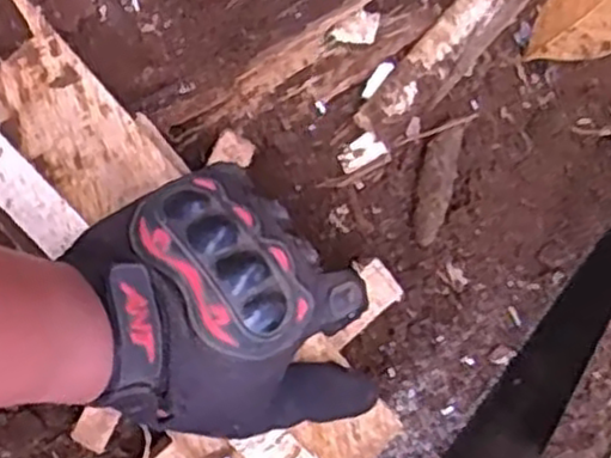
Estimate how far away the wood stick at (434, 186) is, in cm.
51.3
